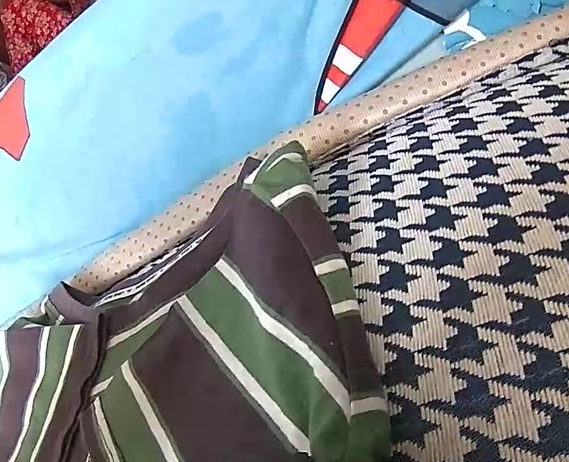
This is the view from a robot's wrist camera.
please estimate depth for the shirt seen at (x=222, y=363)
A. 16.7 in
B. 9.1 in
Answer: B
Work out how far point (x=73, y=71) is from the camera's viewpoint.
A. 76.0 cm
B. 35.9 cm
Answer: B
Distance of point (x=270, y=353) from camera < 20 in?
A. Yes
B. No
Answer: A
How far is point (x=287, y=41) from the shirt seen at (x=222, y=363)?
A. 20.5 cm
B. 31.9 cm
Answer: A
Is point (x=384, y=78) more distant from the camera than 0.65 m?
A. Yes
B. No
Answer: B
